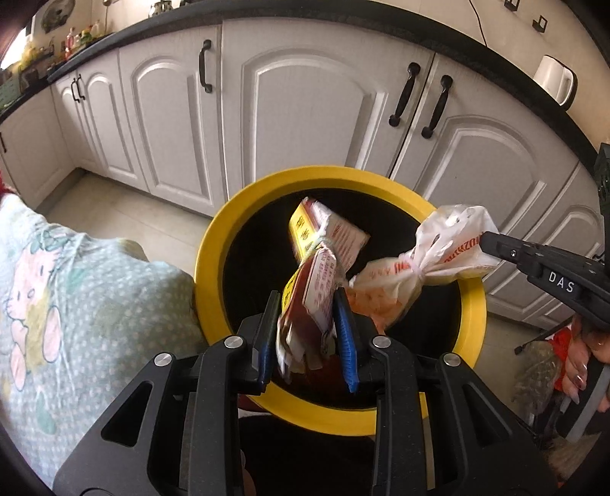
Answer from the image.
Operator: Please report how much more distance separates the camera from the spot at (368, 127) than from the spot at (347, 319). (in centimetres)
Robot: 29.3 cm
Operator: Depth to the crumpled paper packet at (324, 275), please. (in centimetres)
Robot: 10.9 cm
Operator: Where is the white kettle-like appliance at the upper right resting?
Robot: On the dark countertop
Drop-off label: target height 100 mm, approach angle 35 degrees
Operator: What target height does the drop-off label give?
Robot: 100 mm
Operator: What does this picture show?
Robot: A black gripper holds a crumpled wrapper over a round, yellow-rimmed container in a kitchen, while another gripper holds a white plastic bag.
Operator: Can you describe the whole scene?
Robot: This is a kitchen with pale panelled cupboards, black handles and a dark curved-looking countertop. In the middle, two black gripping tools hold a crumpled wrapper and a white plastic bag at a round container with a yellow rim. Pale blue fabric with a cartoon character on it is at the left, and a hand is visible at the right.
